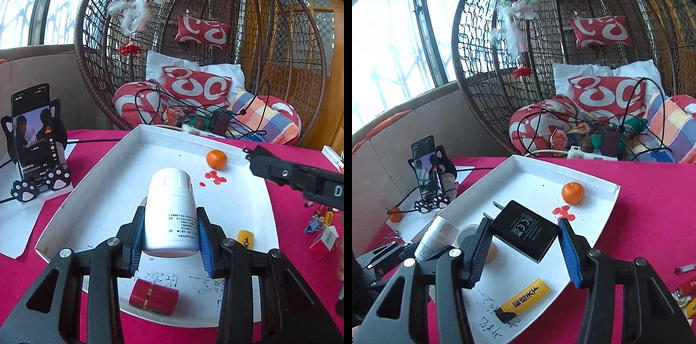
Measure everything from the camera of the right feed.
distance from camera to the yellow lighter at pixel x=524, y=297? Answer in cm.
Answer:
Roughly 16.2cm from the viewpoint.
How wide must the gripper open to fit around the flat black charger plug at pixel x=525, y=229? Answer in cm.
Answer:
2.9cm or so.
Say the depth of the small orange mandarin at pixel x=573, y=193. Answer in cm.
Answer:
It's about 26.3cm away.
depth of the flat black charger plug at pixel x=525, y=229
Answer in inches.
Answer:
4.2in, roughly.
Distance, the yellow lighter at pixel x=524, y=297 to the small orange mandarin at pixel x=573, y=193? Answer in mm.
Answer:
It comes to 178mm.
